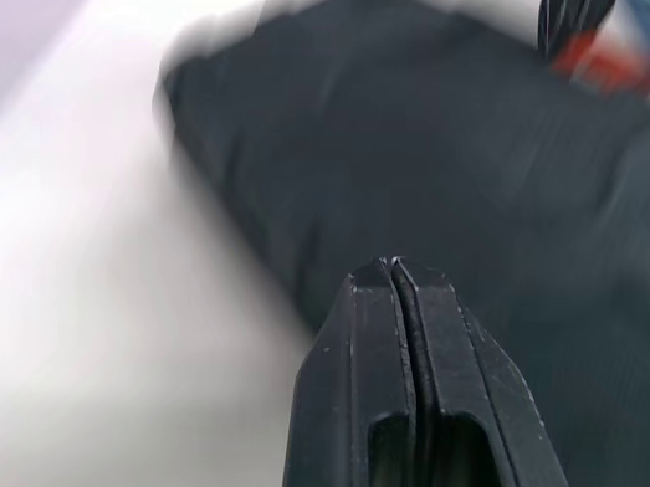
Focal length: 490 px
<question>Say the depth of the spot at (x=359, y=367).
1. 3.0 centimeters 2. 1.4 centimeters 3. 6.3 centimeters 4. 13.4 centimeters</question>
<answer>3</answer>
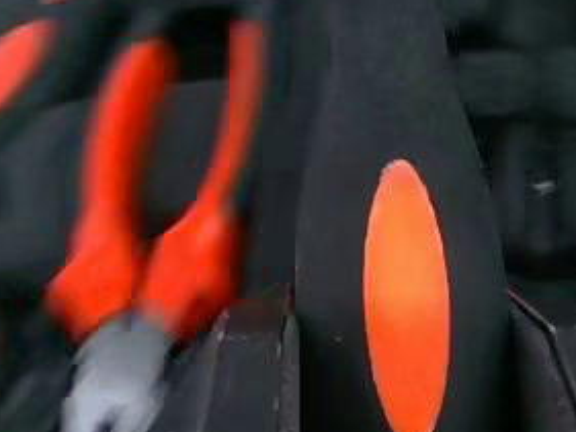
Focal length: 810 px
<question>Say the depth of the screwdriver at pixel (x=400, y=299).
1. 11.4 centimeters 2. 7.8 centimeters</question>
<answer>2</answer>
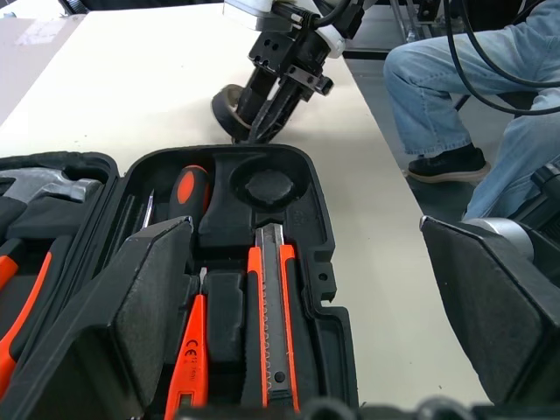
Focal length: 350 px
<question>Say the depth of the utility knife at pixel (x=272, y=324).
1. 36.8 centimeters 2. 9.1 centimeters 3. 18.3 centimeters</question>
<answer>3</answer>
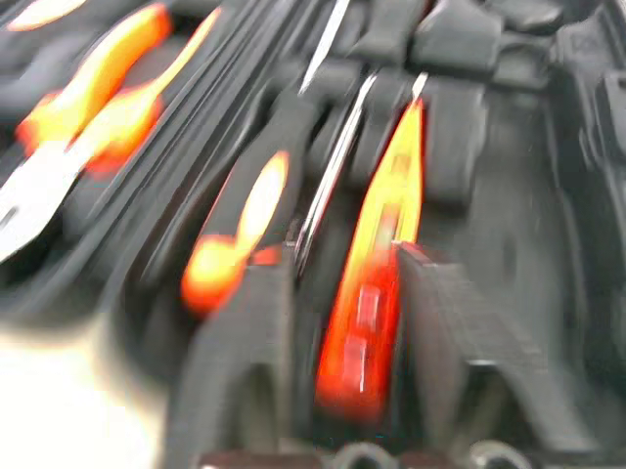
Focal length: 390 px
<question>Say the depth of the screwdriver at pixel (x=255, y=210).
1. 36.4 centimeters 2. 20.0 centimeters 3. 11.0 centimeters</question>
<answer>3</answer>
